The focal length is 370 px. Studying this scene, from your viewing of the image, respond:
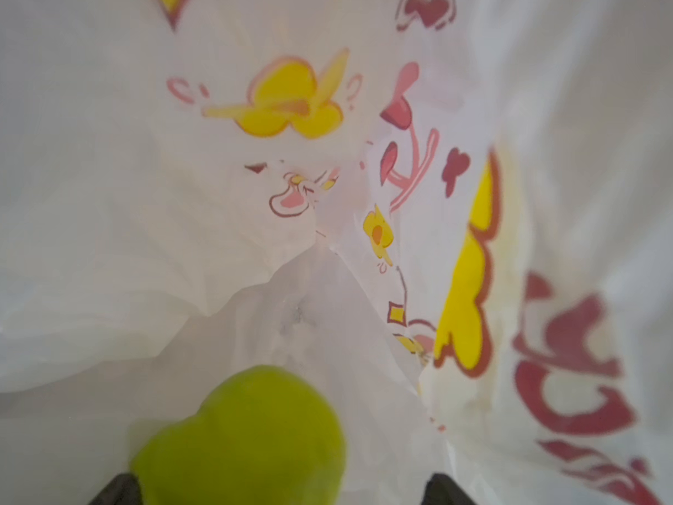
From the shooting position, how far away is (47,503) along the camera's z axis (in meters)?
0.113

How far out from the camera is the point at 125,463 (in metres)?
0.138

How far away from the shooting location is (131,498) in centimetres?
7.8

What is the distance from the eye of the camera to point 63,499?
0.384ft

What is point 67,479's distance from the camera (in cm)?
12.1
